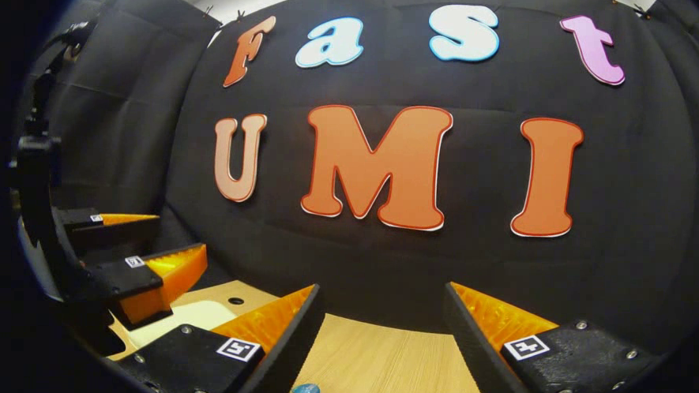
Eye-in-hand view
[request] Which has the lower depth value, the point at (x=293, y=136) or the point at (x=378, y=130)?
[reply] point at (x=378, y=130)
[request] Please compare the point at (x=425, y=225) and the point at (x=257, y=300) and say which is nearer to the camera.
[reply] point at (x=425, y=225)
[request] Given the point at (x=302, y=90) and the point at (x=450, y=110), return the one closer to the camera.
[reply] point at (x=450, y=110)
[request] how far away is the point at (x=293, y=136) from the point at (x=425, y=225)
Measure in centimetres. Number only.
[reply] 41.5
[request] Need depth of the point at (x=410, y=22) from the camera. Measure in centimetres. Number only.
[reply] 51.7
